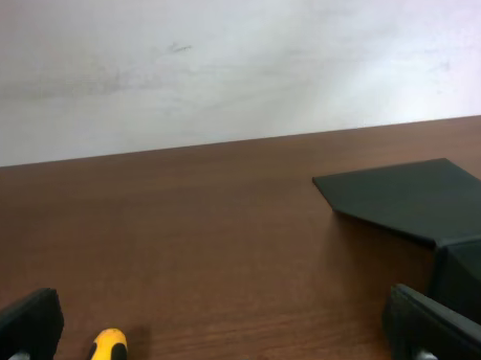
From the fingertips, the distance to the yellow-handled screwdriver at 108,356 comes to 185 mm.
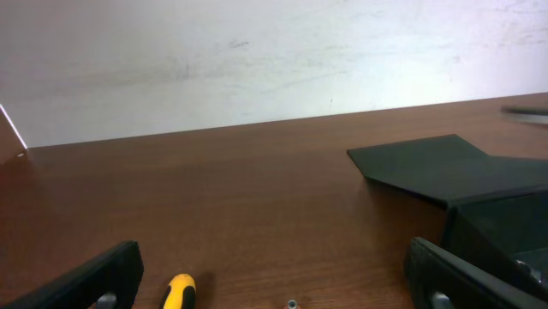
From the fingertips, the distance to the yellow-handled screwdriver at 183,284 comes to 194 mm.
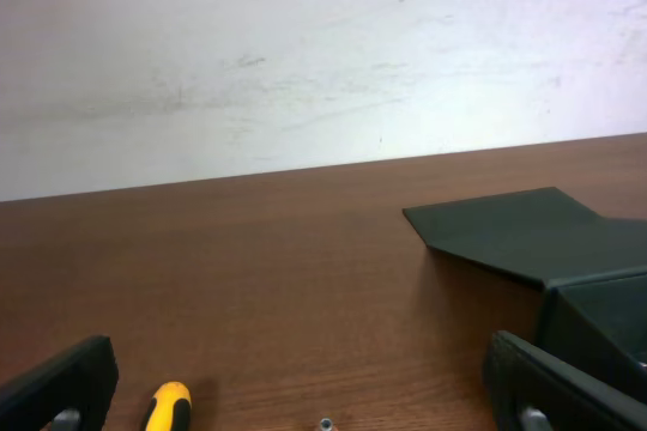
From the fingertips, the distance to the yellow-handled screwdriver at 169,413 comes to 185 mm.
